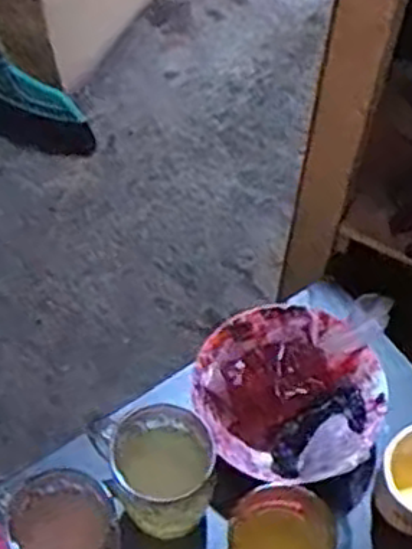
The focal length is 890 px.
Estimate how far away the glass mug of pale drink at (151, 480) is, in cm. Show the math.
Opposite edges: (137, 407), (192, 531)
Physical size ≈ 10.4 cm
Apparent size = √((192 - 137)² + (531 - 407)²) = 136 px
Distance from the camera = focal length × physical size / apparent size = 890 × 10.4 / 136 = 68.1 cm
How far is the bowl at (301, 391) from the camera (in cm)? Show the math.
Opposite edges: (191, 391), (387, 391)
Physical size ≈ 16.1 cm
Apparent size = 387 - 191 = 196 px
Distance from the camera = focal length × physical size / apparent size = 890 × 16.1 / 196 = 73.1 cm
